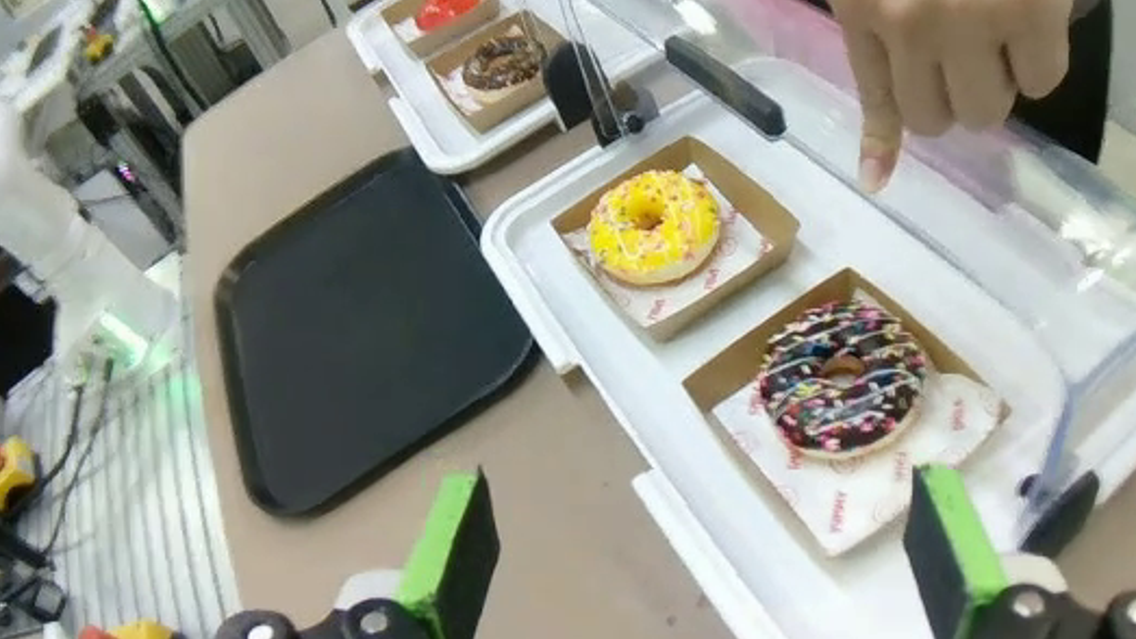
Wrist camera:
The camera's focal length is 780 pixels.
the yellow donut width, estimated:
3.6 inches
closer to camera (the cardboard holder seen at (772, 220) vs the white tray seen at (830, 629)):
the white tray
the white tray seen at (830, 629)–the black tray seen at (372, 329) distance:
16.6 inches
